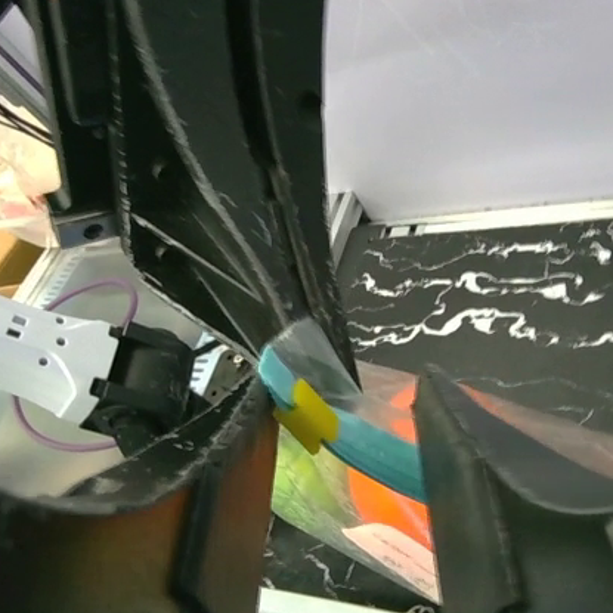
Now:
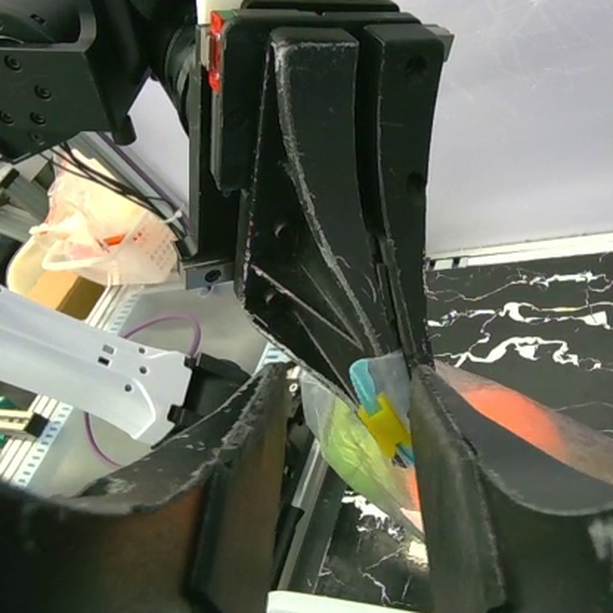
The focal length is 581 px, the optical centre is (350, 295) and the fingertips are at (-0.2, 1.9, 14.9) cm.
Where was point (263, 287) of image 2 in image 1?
[152, 240]
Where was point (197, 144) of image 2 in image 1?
[46, 69]
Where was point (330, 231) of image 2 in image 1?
[208, 164]
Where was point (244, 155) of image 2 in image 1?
[102, 80]
